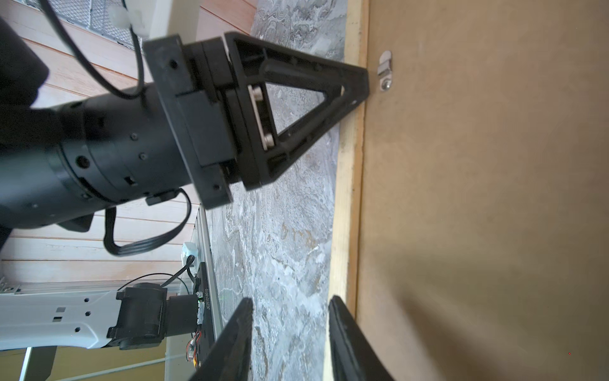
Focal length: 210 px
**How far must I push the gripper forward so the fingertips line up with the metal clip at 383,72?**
0.080 m

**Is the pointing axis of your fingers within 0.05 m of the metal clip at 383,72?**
nope

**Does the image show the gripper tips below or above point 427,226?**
below

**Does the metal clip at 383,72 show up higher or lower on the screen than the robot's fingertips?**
higher

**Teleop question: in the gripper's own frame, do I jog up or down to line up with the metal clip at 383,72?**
up

